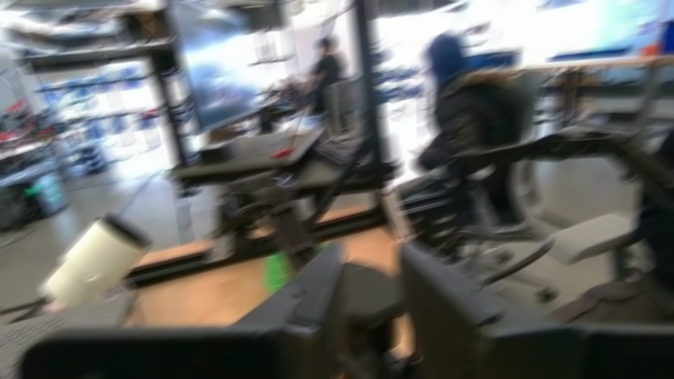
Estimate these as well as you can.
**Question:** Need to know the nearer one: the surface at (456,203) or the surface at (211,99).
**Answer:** I'd say the surface at (456,203).

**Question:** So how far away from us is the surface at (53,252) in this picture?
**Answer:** I'd say 10.2 feet.

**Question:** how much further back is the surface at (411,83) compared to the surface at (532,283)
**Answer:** That's about 9.1 feet.

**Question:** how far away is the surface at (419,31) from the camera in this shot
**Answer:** Approximately 14.5 feet.

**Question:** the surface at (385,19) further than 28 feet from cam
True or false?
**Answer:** False

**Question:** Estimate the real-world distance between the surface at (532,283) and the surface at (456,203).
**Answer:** Close to 3.7 feet.

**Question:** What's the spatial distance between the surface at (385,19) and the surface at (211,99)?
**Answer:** I'd say 12.8 feet.

